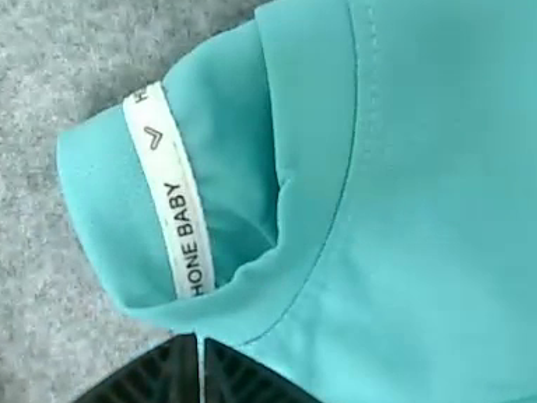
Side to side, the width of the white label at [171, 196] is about 11 mm.
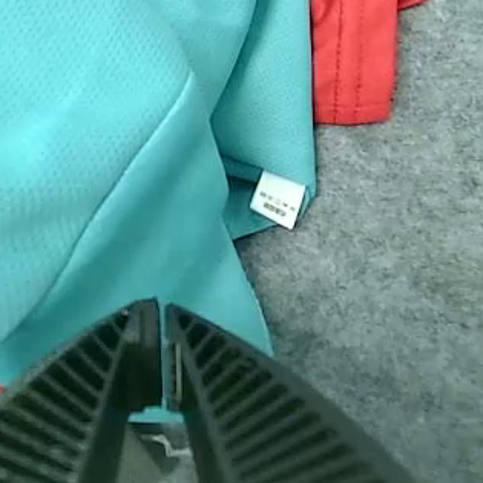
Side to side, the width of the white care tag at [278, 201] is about 14 mm.
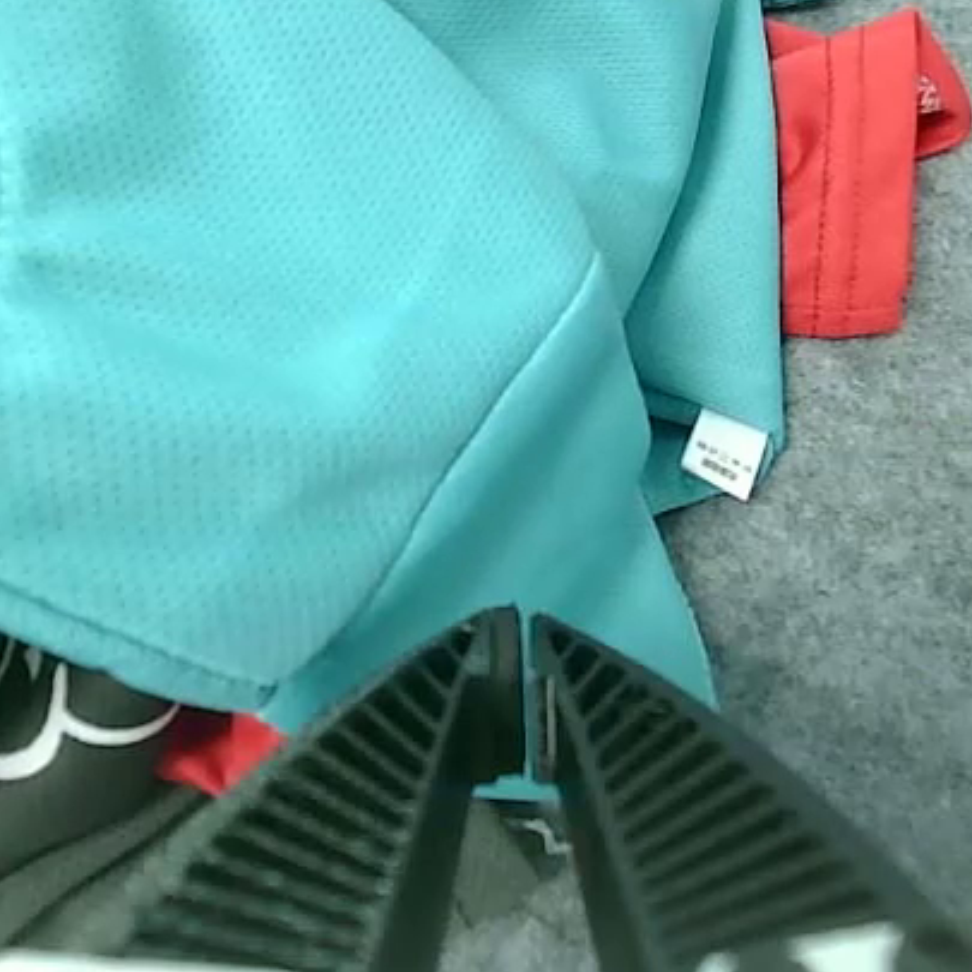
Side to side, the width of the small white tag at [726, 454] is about 14 mm.
